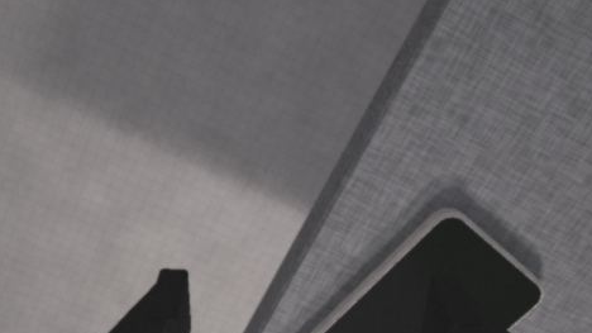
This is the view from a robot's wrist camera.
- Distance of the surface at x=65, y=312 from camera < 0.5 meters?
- no
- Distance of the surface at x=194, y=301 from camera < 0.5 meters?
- no
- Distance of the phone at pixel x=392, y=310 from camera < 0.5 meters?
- yes
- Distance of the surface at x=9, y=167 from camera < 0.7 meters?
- no
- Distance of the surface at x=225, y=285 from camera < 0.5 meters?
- no
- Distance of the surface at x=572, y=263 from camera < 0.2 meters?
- no
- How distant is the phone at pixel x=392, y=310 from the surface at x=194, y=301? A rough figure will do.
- approximately 0.79 meters
